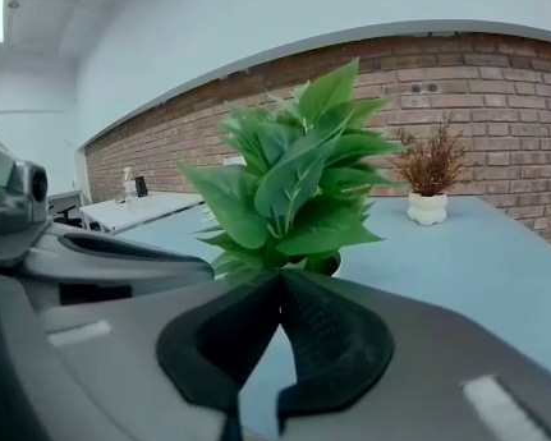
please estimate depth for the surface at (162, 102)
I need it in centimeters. About 107.7 centimetres.
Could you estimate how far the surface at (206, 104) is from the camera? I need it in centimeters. About 92.8 centimetres.
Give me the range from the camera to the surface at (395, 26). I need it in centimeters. About 37.8 centimetres.
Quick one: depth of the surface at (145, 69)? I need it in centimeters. About 90.8 centimetres.
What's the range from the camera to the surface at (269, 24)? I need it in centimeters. About 52.8 centimetres.
